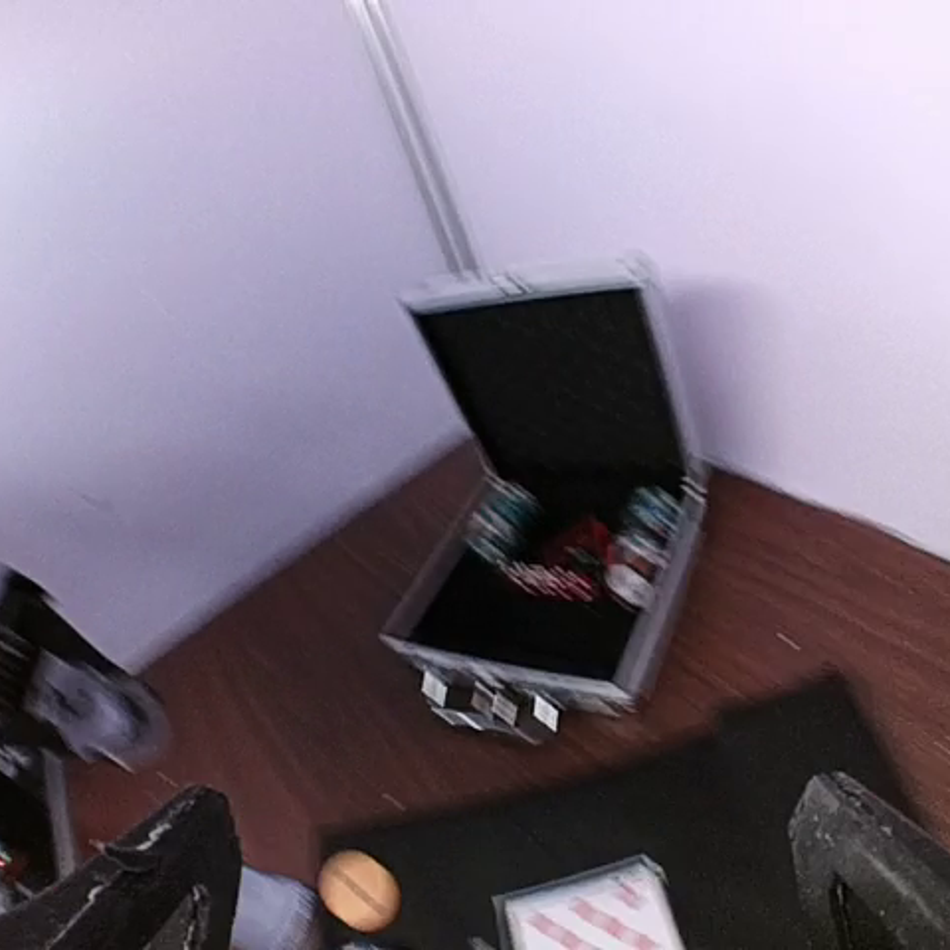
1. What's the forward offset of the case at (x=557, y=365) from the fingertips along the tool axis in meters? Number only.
0.442
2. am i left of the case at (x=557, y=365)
Yep
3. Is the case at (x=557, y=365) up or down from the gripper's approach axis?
down
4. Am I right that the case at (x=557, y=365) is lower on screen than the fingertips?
Nope
